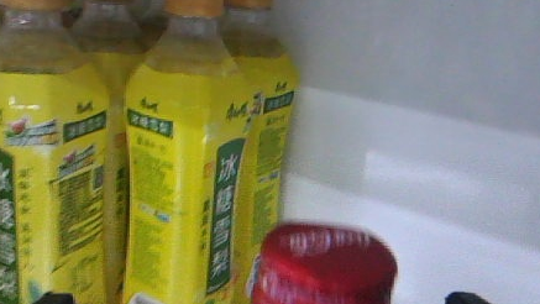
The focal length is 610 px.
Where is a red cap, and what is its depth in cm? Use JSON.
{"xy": [325, 281], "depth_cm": 11.4}
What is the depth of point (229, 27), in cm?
37.9
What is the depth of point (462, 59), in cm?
35.1
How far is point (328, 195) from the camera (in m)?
0.42
